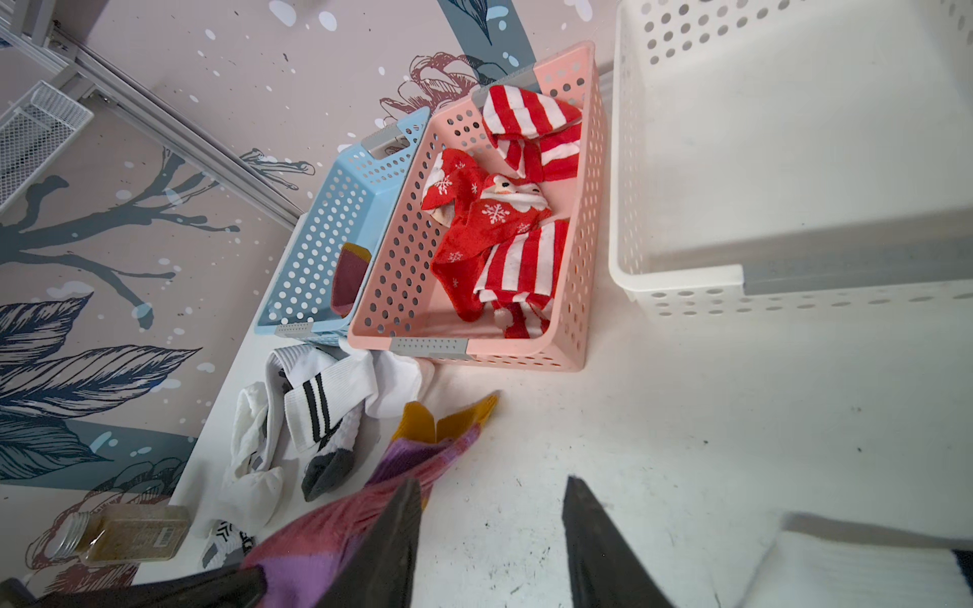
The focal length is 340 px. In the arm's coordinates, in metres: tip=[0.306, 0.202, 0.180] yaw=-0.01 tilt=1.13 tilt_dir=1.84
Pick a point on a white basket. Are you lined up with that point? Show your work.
White basket: pixel (792, 119)
Going straight down, the gripper lands at: (623, 524)
Gap right in the image ≈ 0.185 m
Gap up in the image ≈ 0.252 m
Image right, in the arm's axes = (cos(yaw), sin(yaw)) = (cos(-0.01), sin(-0.01)) = (1.000, -0.010)
Image up, in the arm's axes = (-sin(yaw), cos(yaw)) = (0.010, 1.000)
Move = gap right * image right + gap up * image up = 0.185 * (1.000, -0.010) + 0.252 * (0.010, 1.000) = (0.188, 0.250) m
New position = tip + move = (0.306, 0.202) + (0.188, 0.250) = (0.494, 0.452) m
Length of the move = sqrt(0.188^2 + 0.250^2) = 0.313 m
Lined up (within 0.02 m)? 0.313 >= 0.02, so no
